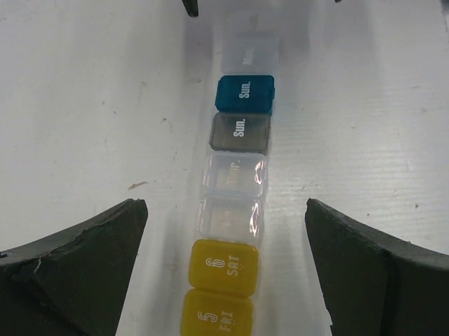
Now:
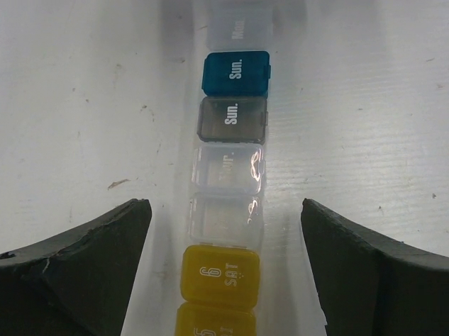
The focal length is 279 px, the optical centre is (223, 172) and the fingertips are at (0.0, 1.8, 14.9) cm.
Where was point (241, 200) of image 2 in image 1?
[245, 202]
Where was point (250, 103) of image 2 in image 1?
[256, 119]
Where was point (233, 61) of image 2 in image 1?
[242, 83]
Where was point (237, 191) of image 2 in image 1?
[242, 194]
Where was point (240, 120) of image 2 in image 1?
[247, 133]
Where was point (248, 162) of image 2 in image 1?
[252, 169]
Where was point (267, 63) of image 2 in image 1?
[272, 85]
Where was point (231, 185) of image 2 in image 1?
[237, 188]
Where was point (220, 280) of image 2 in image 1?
[223, 270]
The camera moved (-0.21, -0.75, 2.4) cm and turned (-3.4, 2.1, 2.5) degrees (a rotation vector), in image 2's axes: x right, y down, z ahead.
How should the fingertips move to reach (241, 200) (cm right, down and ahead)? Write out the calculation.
In image 1: (245, 202)
Lens distortion: small
Without the rotation = (245, 202) rotated by (3.4, -2.1, -2.5) degrees = (236, 185)
Parallax in y = 185 - 200 = -15 px
Pixels from centre = 185 - 172 = 13 px
Depth = (focal length * move down - pixels from centre * move ahead) / parallax = (279 * (-0.75) - 13 * 2.4) / (-15) = (-209.25 - 31.2) / (-15) = -240.45 / (-15) = 16.0 cm
Right of the camera = (x - centre x) * depth / focal length = (241 - 223) * 16.0 / 279 = 1.0 cm
Down from the camera = (y - centre y) * depth / focal length = (200 - 172) * 16.0 / 279 = 1.6 cm
Offset = (right, down, depth) - fingertips = (1.0, 1.6, 16.0) - (0.0, 1.8, 14.9) = (1.0, -0.2, 1.1) cm
Between the fingers? maybe
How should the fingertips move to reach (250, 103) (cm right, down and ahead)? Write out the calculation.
In image 1: (256, 119)
Lens distortion: small
Without the rotation = (256, 119) rotated by (3.4, -2.1, -2.5) degrees = (243, 101)
Parallax in x = 243 - 250 = -7 px, too small to triangulate
Depth: about 15.9 cm
Right of the camera = (x - centre x) * depth / focal length = (250 - 223) * 15.9 / 279 = 1.5 cm
Down from the camera = (y - centre y) * depth / focal length = (103 - 172) * 15.9 / 279 = -3.9 cm
Offset = (right, down, depth) - fingertips = (1.5, -3.9, 15.9) - (0.0, 1.8, 14.9) = (1.5, -5.7, 1.0) cm
Between the fingers? no
